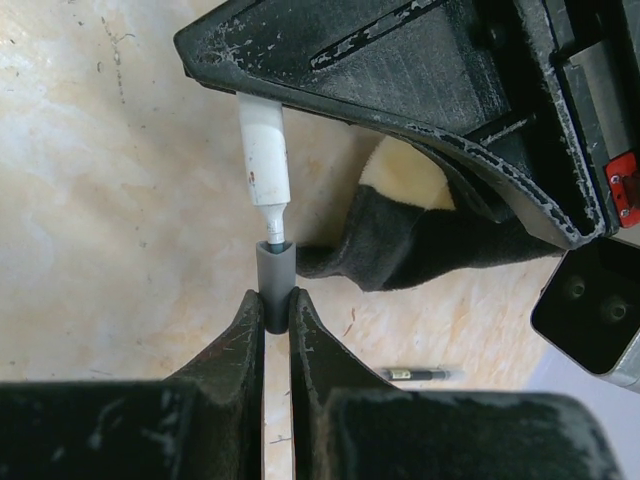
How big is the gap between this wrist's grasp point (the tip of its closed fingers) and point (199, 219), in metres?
0.09

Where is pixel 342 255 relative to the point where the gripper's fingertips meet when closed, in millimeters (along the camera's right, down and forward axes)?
(25, -13, 78)

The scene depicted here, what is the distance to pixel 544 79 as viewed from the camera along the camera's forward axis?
0.11m

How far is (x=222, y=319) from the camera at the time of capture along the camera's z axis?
23.9 centimetres

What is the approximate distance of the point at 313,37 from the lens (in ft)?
0.36

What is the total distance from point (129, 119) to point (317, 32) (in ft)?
0.35

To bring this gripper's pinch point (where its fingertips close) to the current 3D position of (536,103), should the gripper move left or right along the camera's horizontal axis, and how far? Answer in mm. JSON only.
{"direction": "right", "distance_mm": 68}

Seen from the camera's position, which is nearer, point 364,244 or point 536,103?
point 536,103

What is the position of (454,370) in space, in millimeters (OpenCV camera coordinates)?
(134, 131, 442)

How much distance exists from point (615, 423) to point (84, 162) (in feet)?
2.11

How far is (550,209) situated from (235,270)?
0.16m

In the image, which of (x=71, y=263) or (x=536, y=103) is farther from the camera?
(x=71, y=263)

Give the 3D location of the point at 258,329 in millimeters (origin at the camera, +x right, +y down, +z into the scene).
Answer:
(-16, 23, 108)

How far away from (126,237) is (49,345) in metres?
0.06

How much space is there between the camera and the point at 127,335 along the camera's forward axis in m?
0.20

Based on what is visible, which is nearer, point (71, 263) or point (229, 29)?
point (229, 29)

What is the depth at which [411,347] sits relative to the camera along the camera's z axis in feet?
1.23

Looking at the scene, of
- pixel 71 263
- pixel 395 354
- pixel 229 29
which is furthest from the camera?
pixel 395 354

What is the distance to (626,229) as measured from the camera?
139 millimetres

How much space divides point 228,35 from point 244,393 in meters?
0.09

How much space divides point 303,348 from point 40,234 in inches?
5.30

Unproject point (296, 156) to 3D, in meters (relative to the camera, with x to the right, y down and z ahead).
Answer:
(-0.013, -0.047, 0.242)

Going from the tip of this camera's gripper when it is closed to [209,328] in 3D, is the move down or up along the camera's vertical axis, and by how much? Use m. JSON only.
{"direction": "down", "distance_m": 0.027}

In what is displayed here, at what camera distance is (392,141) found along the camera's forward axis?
0.25 metres

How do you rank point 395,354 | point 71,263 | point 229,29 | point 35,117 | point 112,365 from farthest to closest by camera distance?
point 395,354 → point 112,365 → point 71,263 → point 35,117 → point 229,29

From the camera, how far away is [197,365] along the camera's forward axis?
0.08 m

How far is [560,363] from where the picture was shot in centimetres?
60.7
